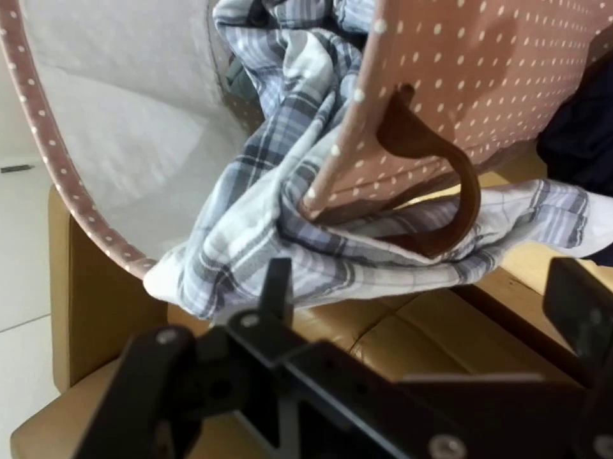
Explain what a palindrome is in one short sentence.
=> A palindrome is a word or phrase that reads the same forwards and backwards.
Distance, the spot at column 270, row 144 to the surface at column 463, row 308?
=> ~87.1 cm
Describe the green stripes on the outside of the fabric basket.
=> It's pinkish-brown with white dots, not green stripes.
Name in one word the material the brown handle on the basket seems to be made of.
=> Leather
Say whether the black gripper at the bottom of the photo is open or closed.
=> It's open.
Which of these two is further from the camera: the spot at column 270, row 144, the surface at column 201, row 185?
=> the surface at column 201, row 185
